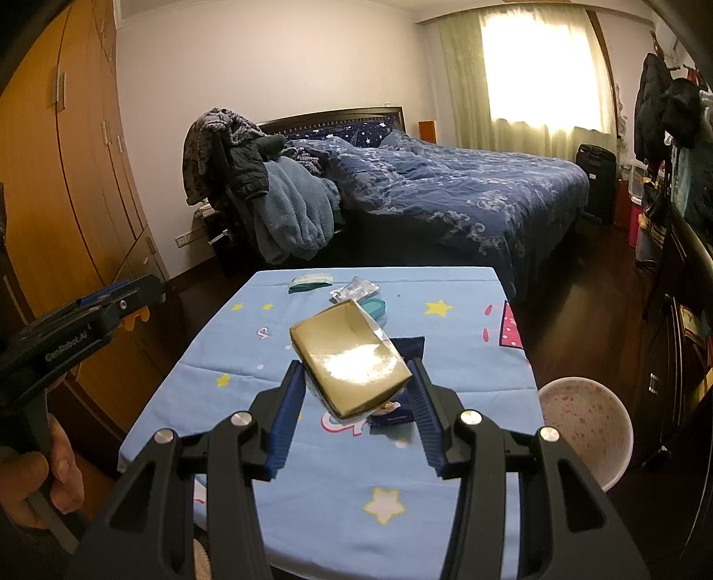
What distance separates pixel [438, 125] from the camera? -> About 119.6 in.
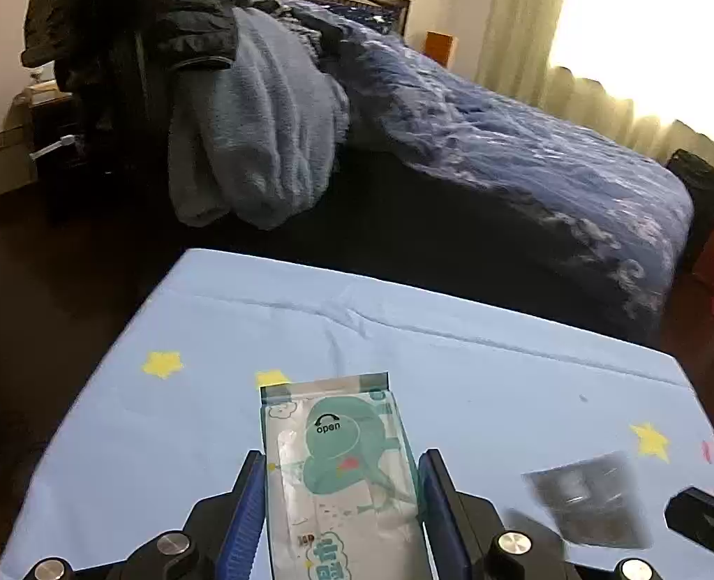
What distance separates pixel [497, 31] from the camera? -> About 112.3 in.
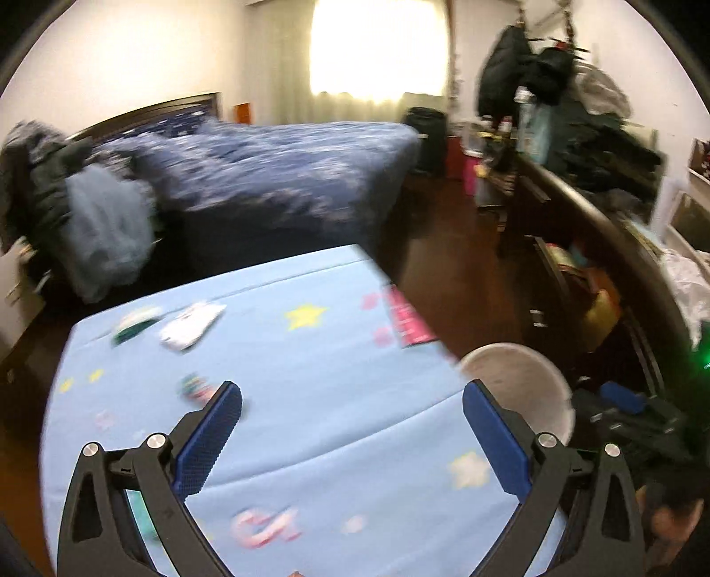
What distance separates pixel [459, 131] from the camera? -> About 88.8 in.
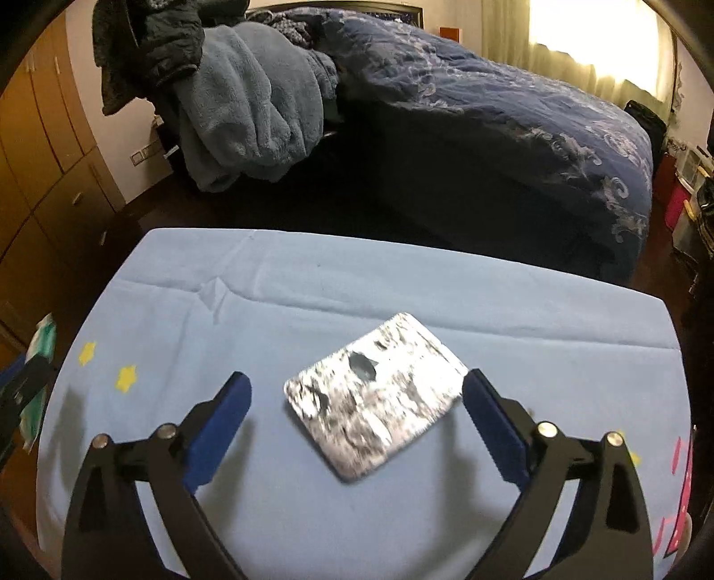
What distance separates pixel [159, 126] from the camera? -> About 36.9 in.
